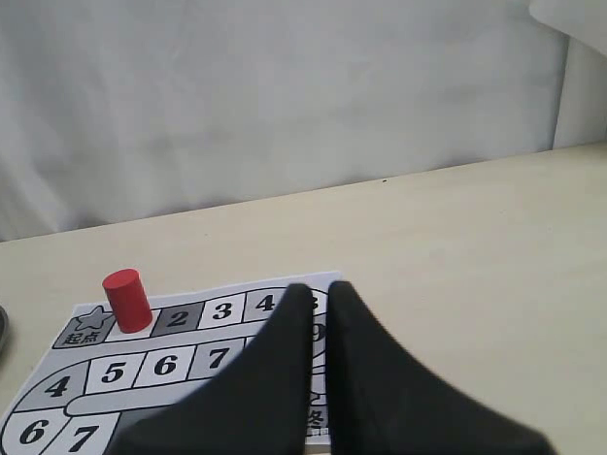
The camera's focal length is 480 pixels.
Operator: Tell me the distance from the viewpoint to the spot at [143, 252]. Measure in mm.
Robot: The depth is 641 millimeters.
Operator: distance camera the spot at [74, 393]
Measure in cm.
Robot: About 42.8 centimeters.
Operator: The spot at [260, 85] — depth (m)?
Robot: Maybe 0.667 meters.
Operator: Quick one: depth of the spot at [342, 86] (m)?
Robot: Estimated at 0.673 meters.
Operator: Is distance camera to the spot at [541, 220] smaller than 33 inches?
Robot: yes
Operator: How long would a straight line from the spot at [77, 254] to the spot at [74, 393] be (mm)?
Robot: Somewhere around 287 millimeters.
